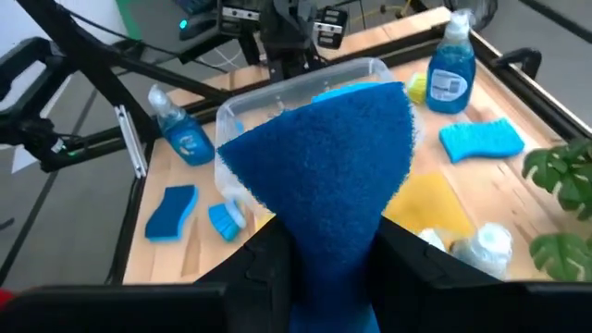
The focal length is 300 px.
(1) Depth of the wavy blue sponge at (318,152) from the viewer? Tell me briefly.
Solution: Roughly 7.0 cm from the viewpoint.
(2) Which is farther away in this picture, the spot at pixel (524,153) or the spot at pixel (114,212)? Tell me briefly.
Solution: The spot at pixel (114,212) is the more distant one.
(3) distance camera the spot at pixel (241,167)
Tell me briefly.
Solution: It's about 7.8 cm away.
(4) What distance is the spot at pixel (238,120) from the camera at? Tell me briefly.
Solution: The spot at pixel (238,120) sits about 48.4 cm away.
